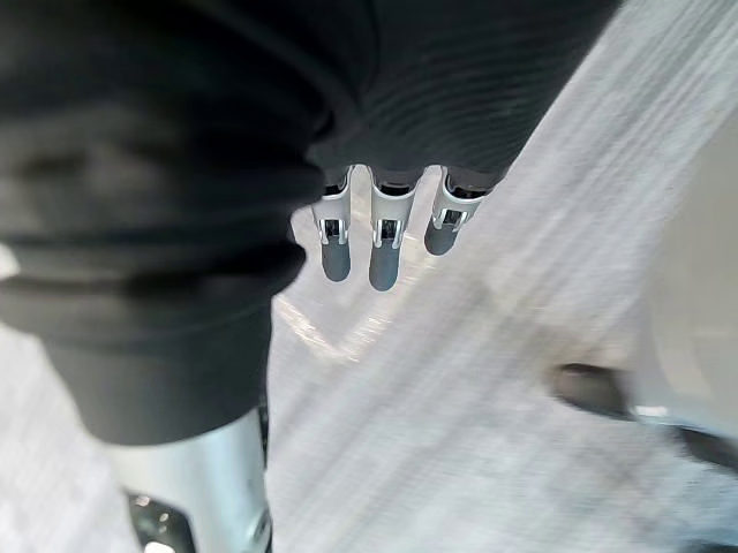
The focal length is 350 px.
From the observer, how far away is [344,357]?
25.42 inches

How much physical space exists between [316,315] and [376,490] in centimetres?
32.5

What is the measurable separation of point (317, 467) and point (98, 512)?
60.7cm

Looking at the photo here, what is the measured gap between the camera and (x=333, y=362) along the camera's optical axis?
655mm

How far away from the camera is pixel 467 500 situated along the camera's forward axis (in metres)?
0.54

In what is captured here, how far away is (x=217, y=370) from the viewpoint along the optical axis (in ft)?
0.18

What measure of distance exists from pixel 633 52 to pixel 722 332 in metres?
0.54

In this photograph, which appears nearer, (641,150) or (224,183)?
(224,183)

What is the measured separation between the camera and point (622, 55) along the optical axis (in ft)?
1.65

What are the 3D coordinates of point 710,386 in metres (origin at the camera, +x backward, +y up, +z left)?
(-0.169, -0.047, -0.173)

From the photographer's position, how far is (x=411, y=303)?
60.1cm

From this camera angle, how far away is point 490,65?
57 mm

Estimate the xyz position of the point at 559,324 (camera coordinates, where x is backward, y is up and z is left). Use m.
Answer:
(-0.505, -0.048, -0.290)

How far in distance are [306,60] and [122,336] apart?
44 mm

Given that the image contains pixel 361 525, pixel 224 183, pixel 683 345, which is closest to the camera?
pixel 224 183

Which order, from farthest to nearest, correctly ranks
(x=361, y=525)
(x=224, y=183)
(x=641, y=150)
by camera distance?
(x=361, y=525)
(x=641, y=150)
(x=224, y=183)

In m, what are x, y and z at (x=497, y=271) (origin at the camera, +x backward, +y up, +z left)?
(-0.547, 0.031, -0.217)

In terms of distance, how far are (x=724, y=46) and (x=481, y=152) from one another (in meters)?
0.67

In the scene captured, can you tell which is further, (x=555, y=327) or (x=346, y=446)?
(x=346, y=446)

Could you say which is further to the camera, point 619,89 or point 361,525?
point 361,525

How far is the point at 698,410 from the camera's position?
0.18 m

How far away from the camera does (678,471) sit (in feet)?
1.44

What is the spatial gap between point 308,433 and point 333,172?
65.2 centimetres
